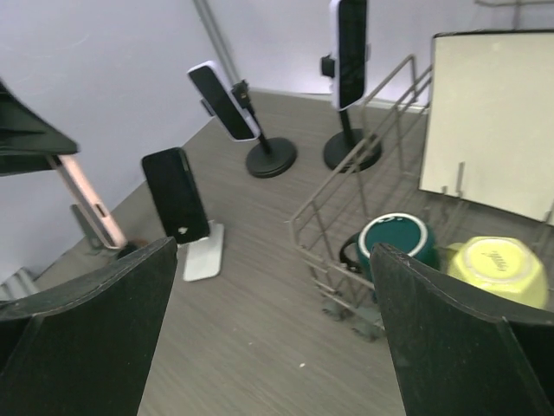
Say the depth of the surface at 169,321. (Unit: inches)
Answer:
20.9
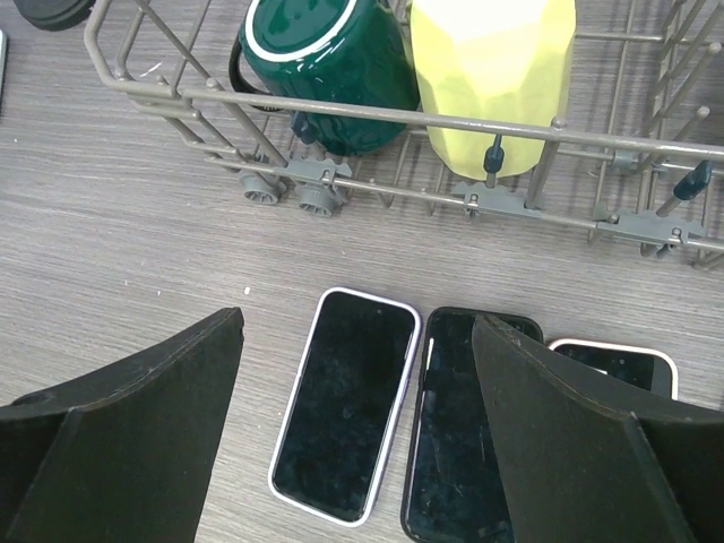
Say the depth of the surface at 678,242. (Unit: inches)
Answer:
8.3
